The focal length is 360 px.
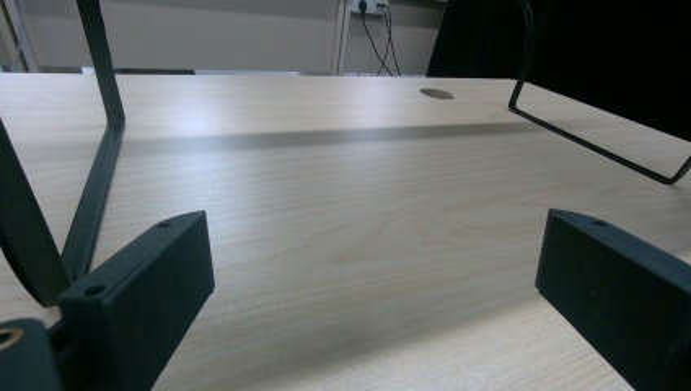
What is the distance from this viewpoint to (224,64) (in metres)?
1.383

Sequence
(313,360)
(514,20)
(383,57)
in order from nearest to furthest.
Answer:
(313,360), (514,20), (383,57)

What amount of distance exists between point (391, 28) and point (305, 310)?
5.427ft

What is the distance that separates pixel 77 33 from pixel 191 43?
0.350m

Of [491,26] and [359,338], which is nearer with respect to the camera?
[359,338]

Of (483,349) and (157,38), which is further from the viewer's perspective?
(157,38)

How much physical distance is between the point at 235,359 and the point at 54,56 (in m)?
1.508

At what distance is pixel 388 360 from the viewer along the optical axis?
13.7cm

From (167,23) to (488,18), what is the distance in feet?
3.681

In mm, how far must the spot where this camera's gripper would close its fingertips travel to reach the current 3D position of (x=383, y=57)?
1662

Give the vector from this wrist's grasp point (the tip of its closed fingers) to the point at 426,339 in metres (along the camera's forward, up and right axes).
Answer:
(0.033, -0.052, 0.024)

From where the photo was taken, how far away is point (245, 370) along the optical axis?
128mm

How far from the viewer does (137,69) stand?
1.284 meters

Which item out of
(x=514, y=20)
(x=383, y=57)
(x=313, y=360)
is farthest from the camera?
(x=383, y=57)

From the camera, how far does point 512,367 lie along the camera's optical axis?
14.0 cm

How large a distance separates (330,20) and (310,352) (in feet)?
4.988

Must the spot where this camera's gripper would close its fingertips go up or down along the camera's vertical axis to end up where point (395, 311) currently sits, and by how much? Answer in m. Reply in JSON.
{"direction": "down", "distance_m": 0.044}

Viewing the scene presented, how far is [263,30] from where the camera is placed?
1.366m

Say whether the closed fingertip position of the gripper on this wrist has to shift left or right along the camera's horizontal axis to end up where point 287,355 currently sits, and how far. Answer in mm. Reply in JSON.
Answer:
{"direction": "left", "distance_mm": 32}

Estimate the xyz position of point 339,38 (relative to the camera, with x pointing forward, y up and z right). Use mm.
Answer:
(1491, 667, -25)

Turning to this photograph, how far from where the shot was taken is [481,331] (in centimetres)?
15.3

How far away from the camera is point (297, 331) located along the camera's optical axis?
0.471ft

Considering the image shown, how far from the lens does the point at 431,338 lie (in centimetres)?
14.8

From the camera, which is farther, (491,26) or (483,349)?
(491,26)

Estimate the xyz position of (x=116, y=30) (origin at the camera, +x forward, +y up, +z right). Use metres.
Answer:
(1.198, 0.567, -0.783)

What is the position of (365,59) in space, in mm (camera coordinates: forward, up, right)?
(1605, 621, 91)
